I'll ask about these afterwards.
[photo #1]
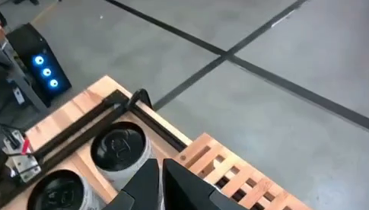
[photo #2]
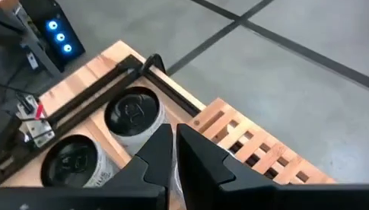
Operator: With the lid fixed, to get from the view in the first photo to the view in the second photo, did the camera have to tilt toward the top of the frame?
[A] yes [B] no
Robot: B
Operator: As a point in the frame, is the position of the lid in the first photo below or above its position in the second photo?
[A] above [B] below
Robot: B
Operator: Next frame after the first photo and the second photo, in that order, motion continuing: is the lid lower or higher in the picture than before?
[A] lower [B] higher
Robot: B
